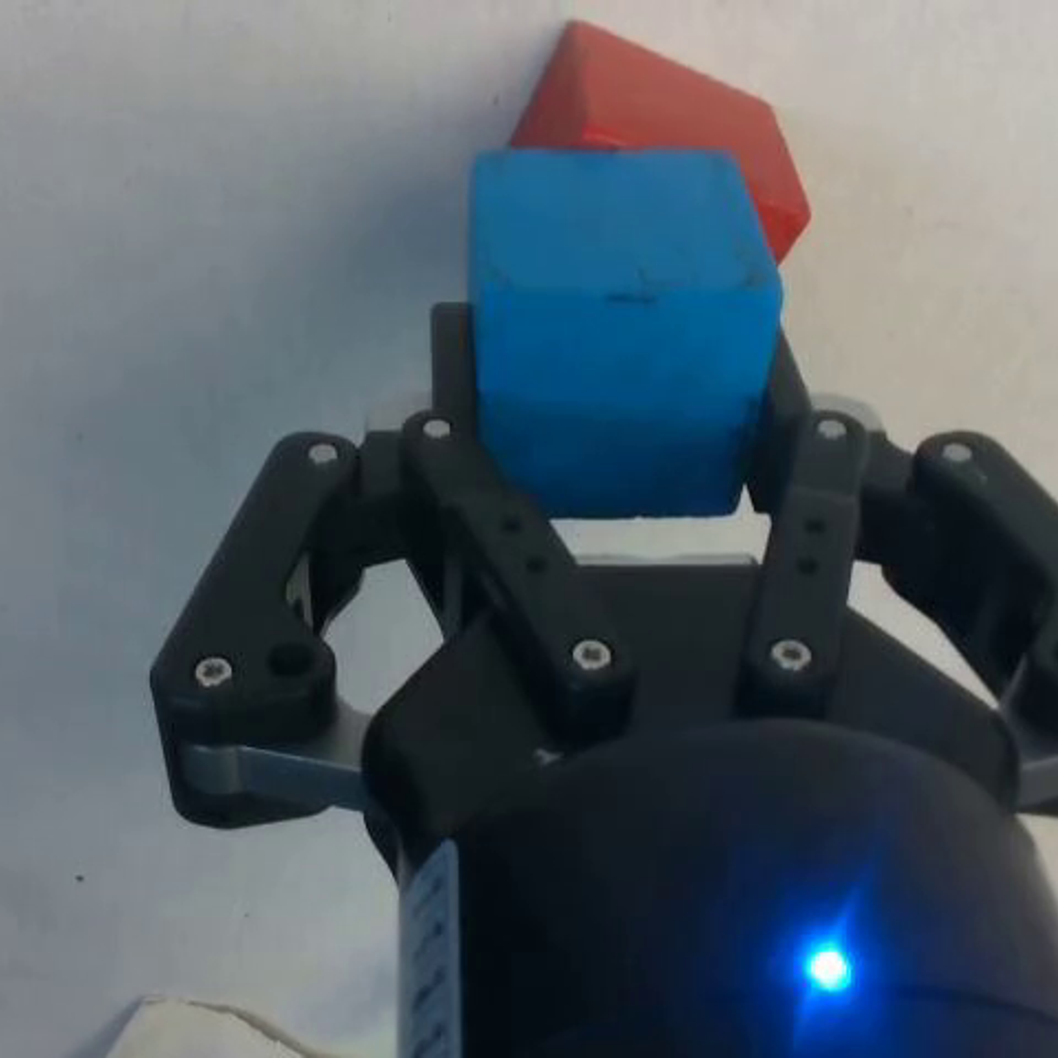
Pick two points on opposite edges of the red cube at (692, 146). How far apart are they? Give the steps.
Real size ≈ 6.2 cm
Edges: (540, 79), (804, 195)
Size in pixels = √((804 - 540)² + (195 - 79)²) = 288 px
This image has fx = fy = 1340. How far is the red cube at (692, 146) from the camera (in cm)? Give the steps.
Depth = focal length × real size / size in pixels = 1340 × 6.2 / 288 = 28.8 cm
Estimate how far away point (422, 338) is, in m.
0.341
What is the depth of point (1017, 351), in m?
0.344
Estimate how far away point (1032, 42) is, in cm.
28.9
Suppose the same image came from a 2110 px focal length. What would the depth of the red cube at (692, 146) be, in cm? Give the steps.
Depth = focal length × real size / size in pixels = 2110 × 6.2 / 288 = 45.4 cm
